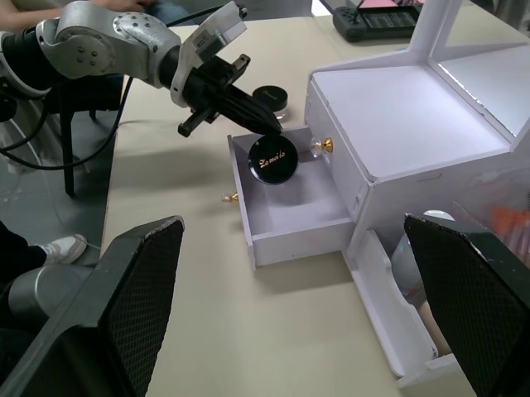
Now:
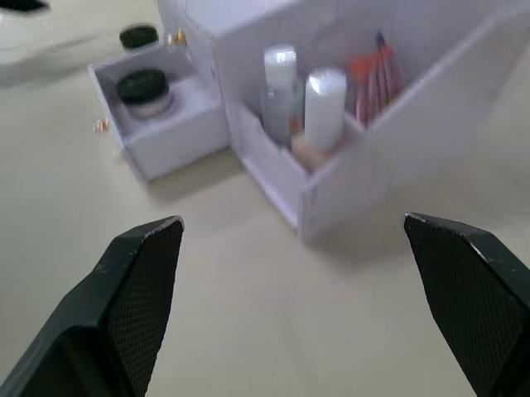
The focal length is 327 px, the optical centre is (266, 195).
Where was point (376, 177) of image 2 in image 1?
hidden
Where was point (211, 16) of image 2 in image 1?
[372, 149]
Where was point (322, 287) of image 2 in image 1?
out of view
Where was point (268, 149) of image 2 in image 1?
[393, 294]
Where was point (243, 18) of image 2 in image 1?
[405, 163]
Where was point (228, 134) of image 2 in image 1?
[346, 243]
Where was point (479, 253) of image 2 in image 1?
on the gripper
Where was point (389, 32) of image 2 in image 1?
out of view
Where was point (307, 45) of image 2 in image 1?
[457, 194]
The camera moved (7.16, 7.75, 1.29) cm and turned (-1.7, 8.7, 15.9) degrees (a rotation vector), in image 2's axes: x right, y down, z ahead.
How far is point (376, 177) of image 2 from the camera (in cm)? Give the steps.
Match in image 1: hidden, so can't triangulate
Depth: about 24.2 cm
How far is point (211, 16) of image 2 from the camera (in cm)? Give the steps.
Match in image 1: (372, 149)
Lens distortion: small
Without the rotation = (372, 149) rotated by (1.7, -8.7, -15.9) degrees = (303, 121)
Disparity in y = 121 - 16 = 105 px
Pixels from centre = 121 - 195 = -74 px
Depth = (focal length * move down - pixels from centre * move ahead) / disparity = (327 * 7.75 - (-74) * 1.29) / 105 = (2534.25 - (-95.46)) / 105 = 2629.71 / 105 = 25.0 cm
